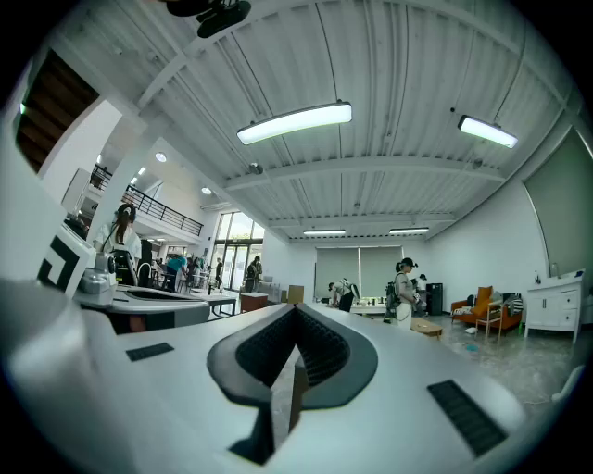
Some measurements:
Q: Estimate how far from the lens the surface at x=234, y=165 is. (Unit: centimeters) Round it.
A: 213 centimeters.
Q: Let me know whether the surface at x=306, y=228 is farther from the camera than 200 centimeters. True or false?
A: True.
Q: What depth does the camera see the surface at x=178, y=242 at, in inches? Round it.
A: 261 inches.
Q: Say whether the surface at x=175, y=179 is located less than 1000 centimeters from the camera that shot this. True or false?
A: True.
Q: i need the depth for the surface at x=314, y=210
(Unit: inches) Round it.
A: 139 inches.
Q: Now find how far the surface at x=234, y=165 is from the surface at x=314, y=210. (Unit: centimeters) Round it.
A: 214 centimeters.
